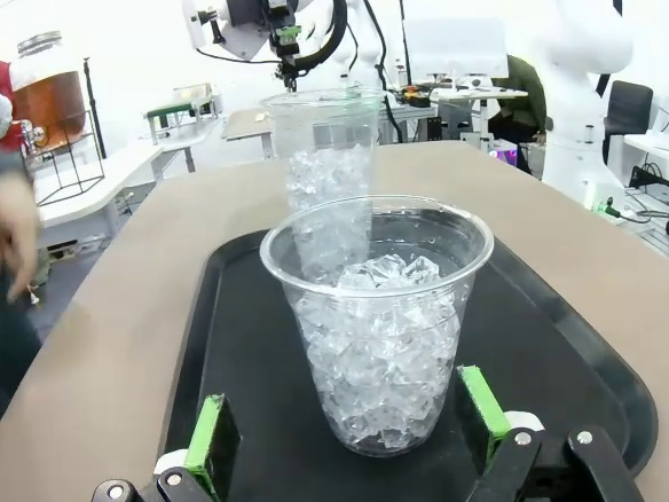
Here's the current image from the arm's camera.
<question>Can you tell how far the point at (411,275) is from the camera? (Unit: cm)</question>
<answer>Maybe 19.0 centimeters.</answer>
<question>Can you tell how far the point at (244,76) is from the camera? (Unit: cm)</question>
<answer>Maybe 323.3 centimeters.</answer>
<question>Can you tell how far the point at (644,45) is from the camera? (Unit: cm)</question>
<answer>Maybe 207.3 centimeters.</answer>
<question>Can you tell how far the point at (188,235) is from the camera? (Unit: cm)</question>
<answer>Maybe 47.0 centimeters.</answer>
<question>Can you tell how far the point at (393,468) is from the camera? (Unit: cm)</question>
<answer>Maybe 18.2 centimeters.</answer>
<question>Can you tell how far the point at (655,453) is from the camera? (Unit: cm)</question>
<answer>Maybe 15.4 centimeters.</answer>
